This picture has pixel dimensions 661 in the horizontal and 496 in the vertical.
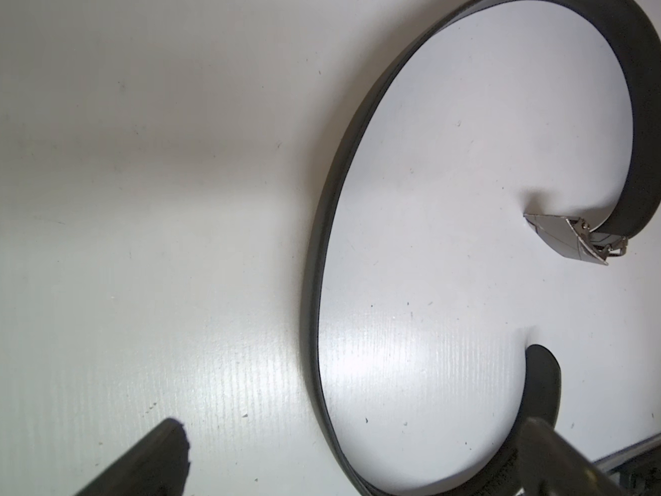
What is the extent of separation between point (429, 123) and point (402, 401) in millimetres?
197

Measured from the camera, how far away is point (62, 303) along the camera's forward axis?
7.33 inches

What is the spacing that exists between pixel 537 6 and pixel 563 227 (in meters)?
0.167

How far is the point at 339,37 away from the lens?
0.698ft

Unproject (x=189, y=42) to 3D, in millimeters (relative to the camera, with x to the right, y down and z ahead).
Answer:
(-77, -105, 190)

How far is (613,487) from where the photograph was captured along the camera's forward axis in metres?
0.065

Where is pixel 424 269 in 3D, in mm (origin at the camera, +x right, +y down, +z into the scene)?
(72, 15, 251)

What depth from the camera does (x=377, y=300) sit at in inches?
9.50

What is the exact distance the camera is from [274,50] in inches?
7.99

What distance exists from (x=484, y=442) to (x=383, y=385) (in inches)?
4.79

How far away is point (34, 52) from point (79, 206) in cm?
7.0

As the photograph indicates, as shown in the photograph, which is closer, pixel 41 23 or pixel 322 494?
pixel 41 23

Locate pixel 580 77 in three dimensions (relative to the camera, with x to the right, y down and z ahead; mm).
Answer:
(220, -140, 278)

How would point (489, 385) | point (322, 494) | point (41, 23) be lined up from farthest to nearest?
1. point (489, 385)
2. point (322, 494)
3. point (41, 23)

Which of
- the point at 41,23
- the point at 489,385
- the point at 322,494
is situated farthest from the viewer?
the point at 489,385

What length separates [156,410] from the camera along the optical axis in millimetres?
206

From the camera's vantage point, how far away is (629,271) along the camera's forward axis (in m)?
0.326

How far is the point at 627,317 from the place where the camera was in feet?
1.091

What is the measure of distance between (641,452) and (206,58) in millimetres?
566

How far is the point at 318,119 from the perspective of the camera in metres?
0.215

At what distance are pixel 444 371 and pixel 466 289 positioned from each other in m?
0.065

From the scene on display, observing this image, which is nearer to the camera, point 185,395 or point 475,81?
point 185,395

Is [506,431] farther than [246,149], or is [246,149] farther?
[506,431]
